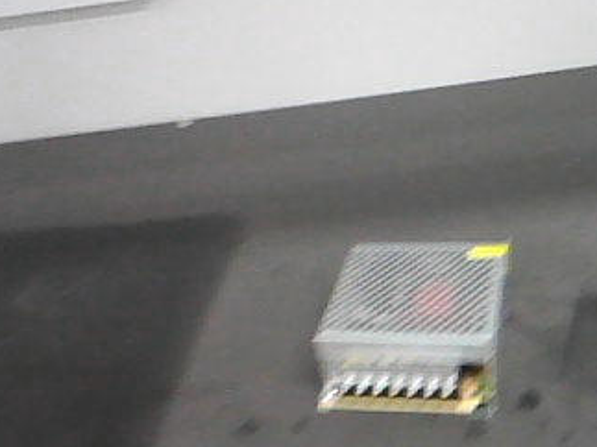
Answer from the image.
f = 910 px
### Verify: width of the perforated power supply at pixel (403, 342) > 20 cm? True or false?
false

